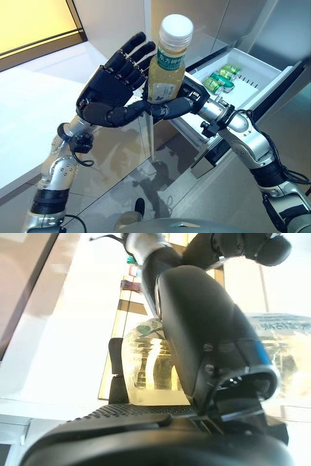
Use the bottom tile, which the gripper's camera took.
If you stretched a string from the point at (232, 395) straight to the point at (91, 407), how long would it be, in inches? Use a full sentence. Measured in 3D, the distance from the point at (232, 395) to the point at (91, 407) is 7.9 in.
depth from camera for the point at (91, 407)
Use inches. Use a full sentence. In camera coordinates, the point at (91, 407) has a depth of 8.1 in.
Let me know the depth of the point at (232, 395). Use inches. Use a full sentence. From the viewpoint of this photo, the point at (232, 395) is 2.0 in away.
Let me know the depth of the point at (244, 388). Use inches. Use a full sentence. The photo places the point at (244, 388) at a depth of 2.0 in.
